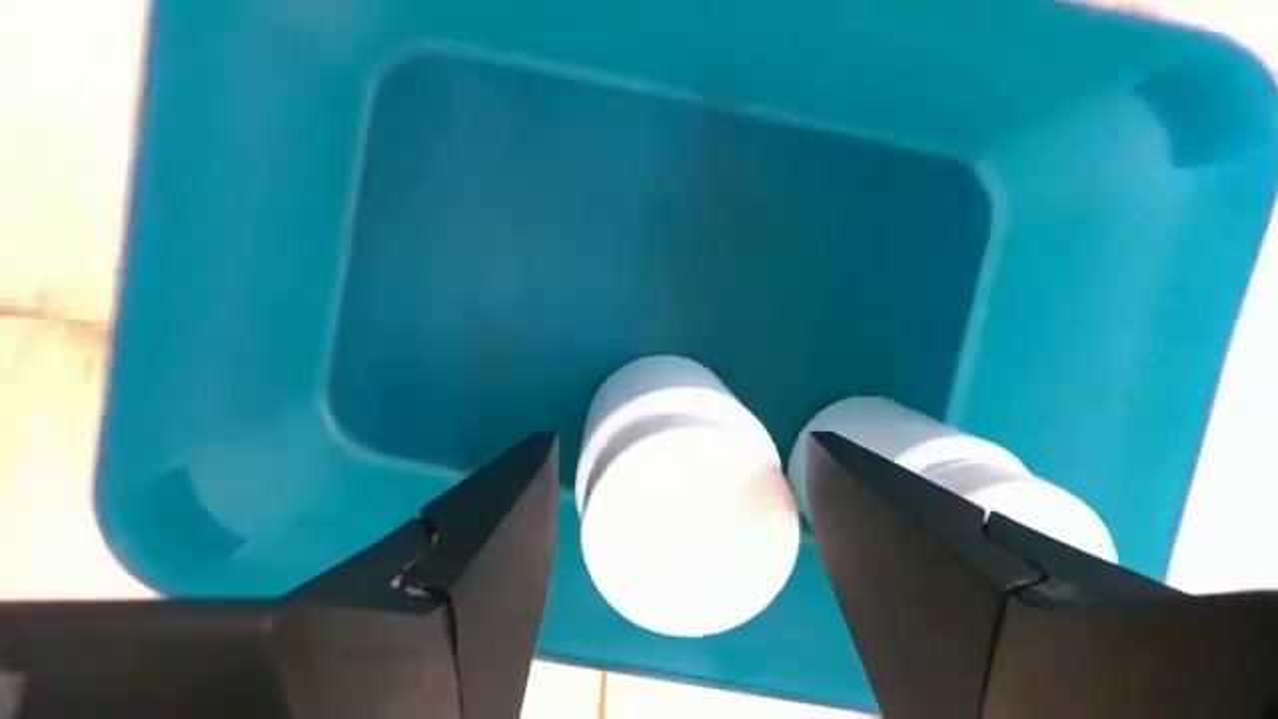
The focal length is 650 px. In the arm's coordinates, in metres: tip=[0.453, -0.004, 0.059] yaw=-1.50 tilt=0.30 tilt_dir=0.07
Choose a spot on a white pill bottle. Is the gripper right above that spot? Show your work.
White pill bottle: at (679, 500)
Going straight down, the gripper lands at: (696, 468)
Error right in the image ≈ -0.003 m
Error up in the image ≈ -0.003 m
Image right, in the arm's axes = (cos(yaw), sin(yaw)) = (cos(-1.50), sin(-1.50)) = (0.071, -0.997)
Image up, in the arm's axes = (-sin(yaw), cos(yaw)) = (0.997, 0.071)
Move = error right × image right + error up × image up = -0.003 × (0.071, -0.997) + (-0.003) × (0.997, 0.071) = (-0.003, 0.003) m
Target = tip + move = (0.453, -0.004) + (-0.003, 0.003) = (0.450, -0.001) m
Distance to move = √((-0.003)² + 0.003²) = 0.004 m
Lined up (within 0.02 m)? 0.004 < 0.02, so yes
